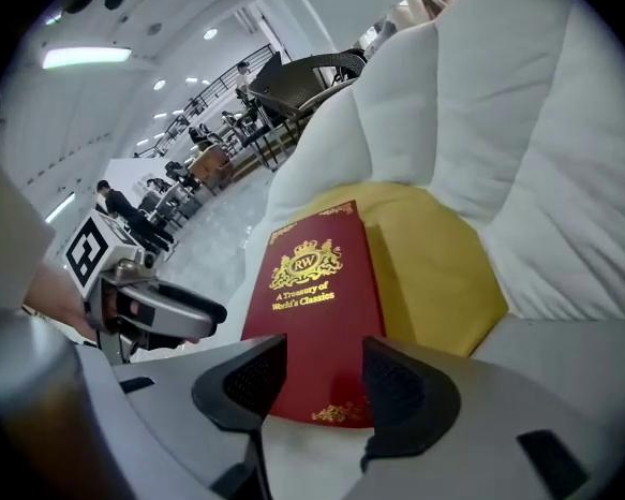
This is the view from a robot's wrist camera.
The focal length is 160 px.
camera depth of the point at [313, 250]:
21.3cm.
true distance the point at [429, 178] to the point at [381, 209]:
10.4cm.
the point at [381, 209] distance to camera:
25.1cm.
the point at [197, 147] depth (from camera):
272.6cm.
